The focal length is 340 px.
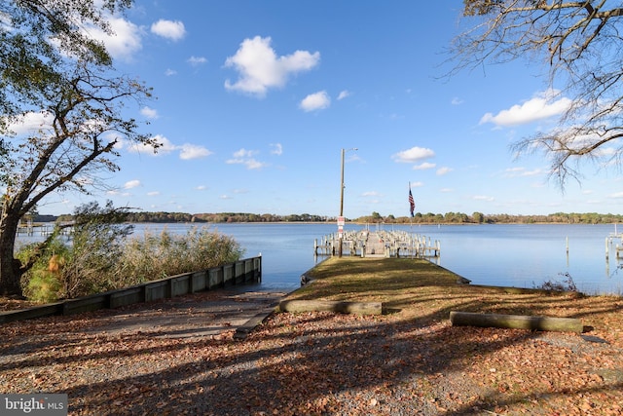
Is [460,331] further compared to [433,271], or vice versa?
[433,271]

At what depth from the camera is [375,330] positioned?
19.6 feet

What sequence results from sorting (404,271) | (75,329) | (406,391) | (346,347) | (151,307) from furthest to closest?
(404,271) → (151,307) → (75,329) → (346,347) → (406,391)

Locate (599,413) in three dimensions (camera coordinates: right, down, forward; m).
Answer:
(2.75, 1.96, 3.22)

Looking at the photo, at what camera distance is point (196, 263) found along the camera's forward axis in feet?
54.3

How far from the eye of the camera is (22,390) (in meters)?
3.82

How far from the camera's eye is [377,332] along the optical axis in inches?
230

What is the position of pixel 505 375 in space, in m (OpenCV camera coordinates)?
(2.34, 2.01, 4.06)

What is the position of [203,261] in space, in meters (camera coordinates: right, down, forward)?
(-5.50, 2.74, 17.25)

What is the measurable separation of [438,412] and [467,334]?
272cm

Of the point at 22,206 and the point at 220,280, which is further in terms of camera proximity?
the point at 220,280

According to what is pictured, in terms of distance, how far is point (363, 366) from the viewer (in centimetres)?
437

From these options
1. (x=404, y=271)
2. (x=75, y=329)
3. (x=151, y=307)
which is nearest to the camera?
(x=75, y=329)

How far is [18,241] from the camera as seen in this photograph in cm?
1216

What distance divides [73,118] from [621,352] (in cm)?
1320

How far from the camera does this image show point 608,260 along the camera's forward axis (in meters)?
34.8

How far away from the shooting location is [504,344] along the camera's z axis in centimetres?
511

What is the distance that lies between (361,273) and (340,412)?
1242 cm

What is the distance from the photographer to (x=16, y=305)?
8.08m

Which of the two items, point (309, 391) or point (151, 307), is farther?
point (151, 307)

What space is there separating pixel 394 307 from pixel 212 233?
12980 mm

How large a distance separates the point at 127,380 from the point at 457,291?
341 inches

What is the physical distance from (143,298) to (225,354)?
604cm
